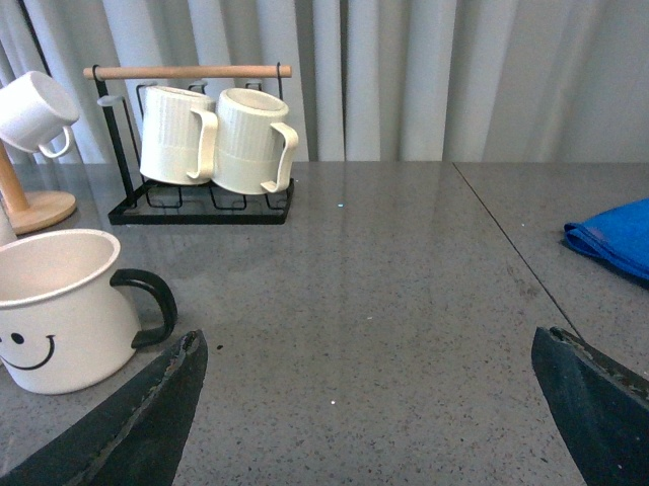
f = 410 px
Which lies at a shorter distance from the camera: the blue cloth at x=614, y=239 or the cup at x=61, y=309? The cup is closer to the camera.
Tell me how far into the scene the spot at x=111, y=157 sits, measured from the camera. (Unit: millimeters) It's 750 millimeters away.
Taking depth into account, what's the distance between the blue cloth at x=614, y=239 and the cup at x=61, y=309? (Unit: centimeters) ~49.1 centimeters
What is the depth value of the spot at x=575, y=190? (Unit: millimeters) The spot at x=575, y=190 sits about 598 millimeters away.
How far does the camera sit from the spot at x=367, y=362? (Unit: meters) About 0.305 meters.
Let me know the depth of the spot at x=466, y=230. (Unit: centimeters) Roughly 49.1 centimeters from the viewpoint.
